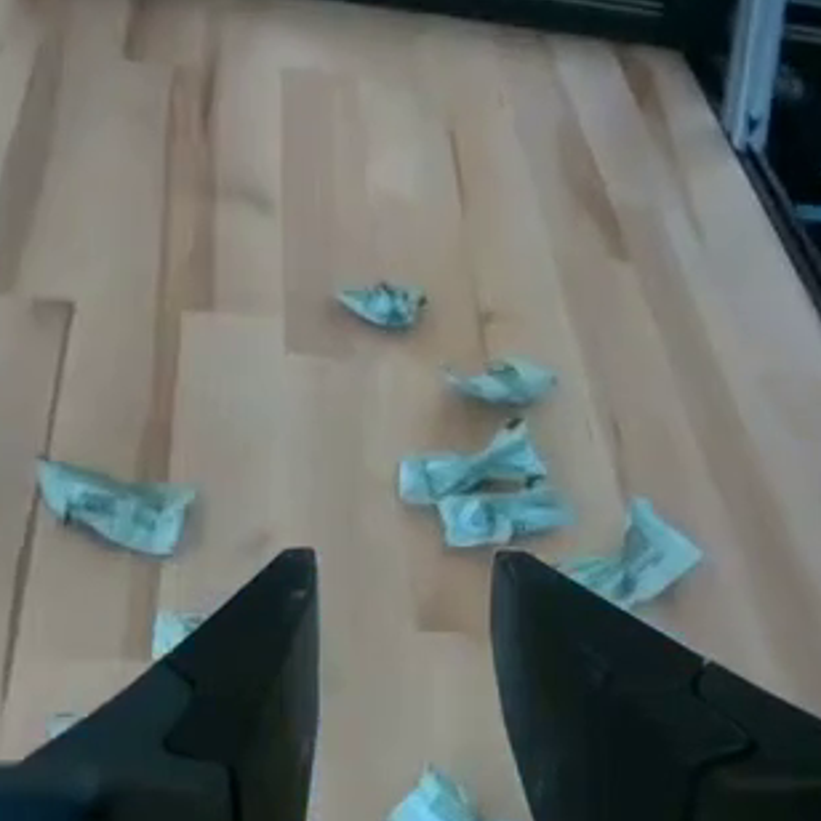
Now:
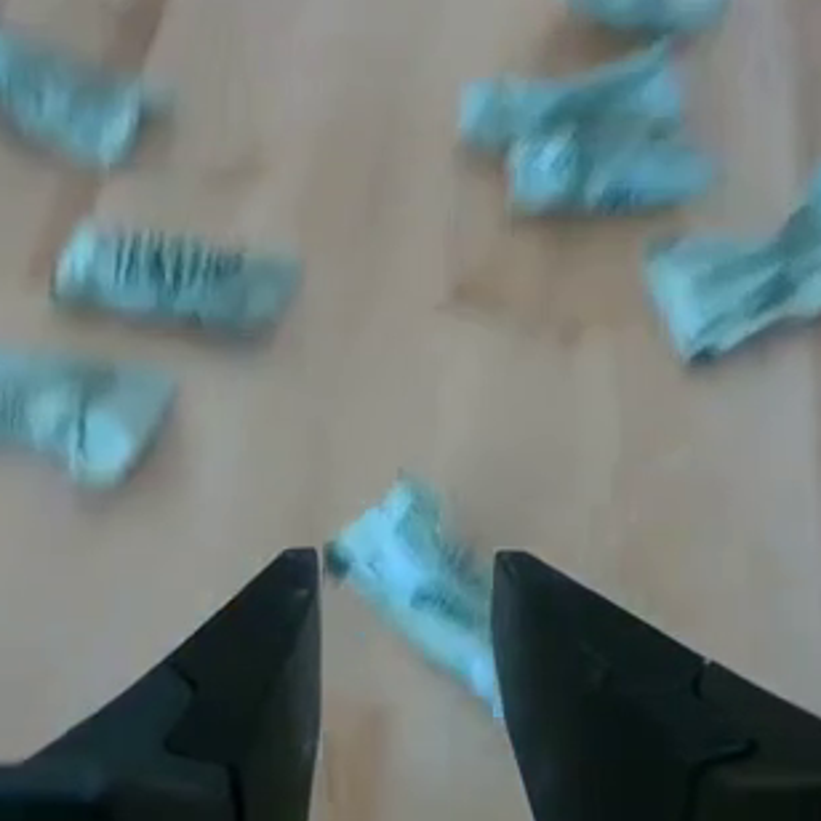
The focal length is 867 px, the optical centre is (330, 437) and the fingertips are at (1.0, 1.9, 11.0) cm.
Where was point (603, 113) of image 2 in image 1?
[495, 476]
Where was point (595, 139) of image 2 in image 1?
[493, 495]
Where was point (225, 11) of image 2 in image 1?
[217, 419]
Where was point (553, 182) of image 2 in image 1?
[474, 529]
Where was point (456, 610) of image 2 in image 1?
out of view
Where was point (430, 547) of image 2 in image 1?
[457, 816]
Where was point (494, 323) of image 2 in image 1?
[452, 636]
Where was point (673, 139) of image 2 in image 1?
[539, 489]
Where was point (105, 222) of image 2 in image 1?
[172, 599]
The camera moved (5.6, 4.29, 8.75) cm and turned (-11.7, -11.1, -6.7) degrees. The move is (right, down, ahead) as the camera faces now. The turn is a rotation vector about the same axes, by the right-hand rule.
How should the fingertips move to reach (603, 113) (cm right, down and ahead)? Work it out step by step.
In image 1: (495, 476)
Lens distortion: small
With the camera's turn undone = (495, 476) rotated by (11.7, 11.1, 6.7) degrees = (685, 325)
Shift in y = 325 - 113 = 212 px
Pixels from centre = 325 - 437 = -112 px
Depth = (focal length * move down - pixels from centre * move ahead) / shift = (867 * 4.29 - (-112) * 8.75) / 212 = (3719.43 - (-980)) / 212 = 4699.43 / 212 = 22.2 cm
Right of the camera ~ 7.1 cm
Down from the camera ~ -8.4 cm
From the fingertips = (right, down, depth) - fingertips = (7.1, -8.4, 22.2) - (1.0, 1.9, 11.0) = (6.1, -10.3, 11.2) cm
Between the fingers? no
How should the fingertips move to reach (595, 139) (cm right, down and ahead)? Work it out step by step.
In image 1: (493, 495)
Lens distortion: small
With the camera's turn undone = (493, 495) rotated by (11.7, 11.1, 6.7) degrees = (679, 345)
Shift in y = 345 - 139 = 206 px
Pixels from centre = 345 - 437 = -92 px
Depth = (focal length * move down - pixels from centre * move ahead) / shift = (867 * 4.29 - (-92) * 8.75) / 206 = (3719.43 - (-805)) / 206 = 4524.43 / 206 = 22.0 cm
Right of the camera = (x - centre x) * depth / focal length = (595 - 330) * 22.0 / 867 = 6.7 cm
Down from the camera = (y - centre y) * depth / focal length = (139 - 437) * 22.0 / 867 = -7.6 cm
From the fingertips = (right, down, depth) - fingertips = (6.7, -7.6, 22.0) - (1.0, 1.9, 11.0) = (5.7, -9.5, 11.0) cm
Between the fingers? no
